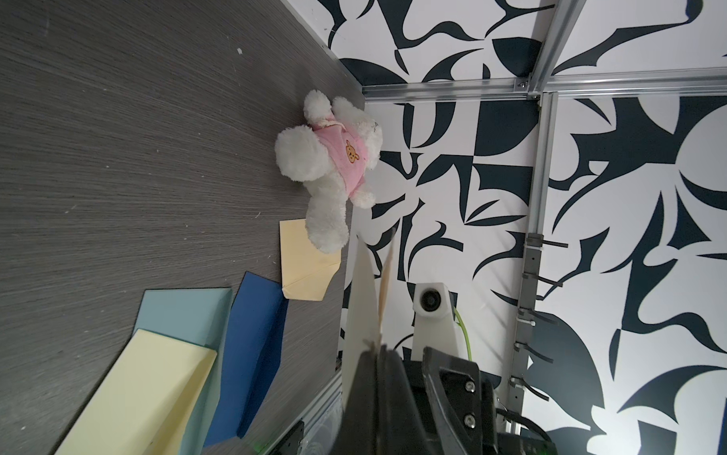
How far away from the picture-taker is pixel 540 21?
0.425 metres

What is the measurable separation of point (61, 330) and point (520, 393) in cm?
77.7

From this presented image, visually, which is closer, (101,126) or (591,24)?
(101,126)

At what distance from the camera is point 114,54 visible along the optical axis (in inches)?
9.56

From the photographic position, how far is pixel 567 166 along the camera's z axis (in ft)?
1.920

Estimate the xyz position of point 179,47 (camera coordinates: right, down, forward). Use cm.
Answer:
(-19.9, -18.3, 29.0)

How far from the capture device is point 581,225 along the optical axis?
57.7cm

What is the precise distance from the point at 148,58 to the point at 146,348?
11.01 inches

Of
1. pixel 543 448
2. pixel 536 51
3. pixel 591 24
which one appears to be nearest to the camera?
pixel 543 448

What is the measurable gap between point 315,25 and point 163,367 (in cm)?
56.2

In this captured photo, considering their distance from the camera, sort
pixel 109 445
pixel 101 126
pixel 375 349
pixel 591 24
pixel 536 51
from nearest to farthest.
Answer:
pixel 375 349
pixel 101 126
pixel 109 445
pixel 591 24
pixel 536 51

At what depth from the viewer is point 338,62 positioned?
1.972ft

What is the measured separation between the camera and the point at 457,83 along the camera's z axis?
0.653m

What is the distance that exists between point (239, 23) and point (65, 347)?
0.376m

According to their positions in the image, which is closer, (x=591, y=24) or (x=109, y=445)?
(x=109, y=445)

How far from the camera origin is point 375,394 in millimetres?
78

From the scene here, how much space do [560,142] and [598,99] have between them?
109 millimetres

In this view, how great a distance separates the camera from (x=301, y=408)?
0.619 m

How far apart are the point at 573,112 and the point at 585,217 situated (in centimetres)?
22.5

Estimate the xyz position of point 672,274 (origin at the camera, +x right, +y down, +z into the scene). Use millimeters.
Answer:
(627, 89, 518)

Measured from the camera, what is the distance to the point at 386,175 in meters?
0.761

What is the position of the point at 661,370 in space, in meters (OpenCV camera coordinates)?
(0.608, 0.273, 0.530)

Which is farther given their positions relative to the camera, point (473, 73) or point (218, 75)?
point (473, 73)
